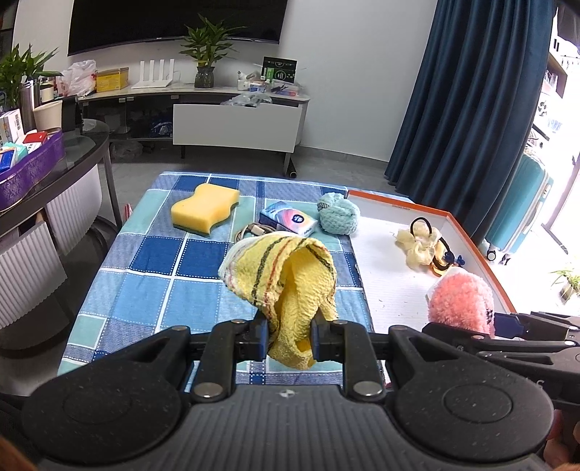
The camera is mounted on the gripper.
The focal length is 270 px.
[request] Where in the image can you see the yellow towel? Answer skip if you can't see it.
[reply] (x=286, y=275)
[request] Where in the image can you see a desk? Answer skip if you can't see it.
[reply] (x=144, y=290)
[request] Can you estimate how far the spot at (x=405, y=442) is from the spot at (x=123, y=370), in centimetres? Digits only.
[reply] 7.3
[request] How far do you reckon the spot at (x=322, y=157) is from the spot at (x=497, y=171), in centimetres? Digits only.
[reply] 101.9
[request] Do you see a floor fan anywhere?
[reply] No.
